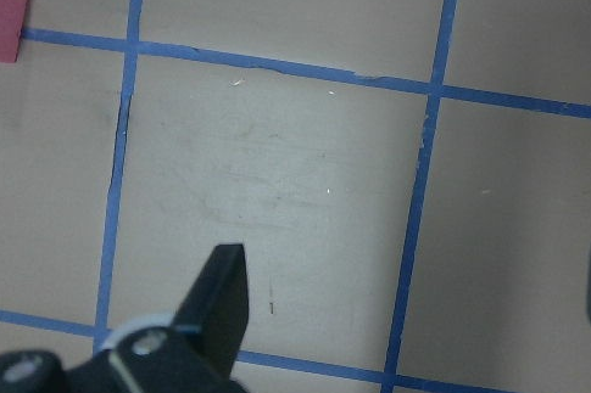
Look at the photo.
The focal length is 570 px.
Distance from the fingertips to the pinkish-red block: 16.0 inches.
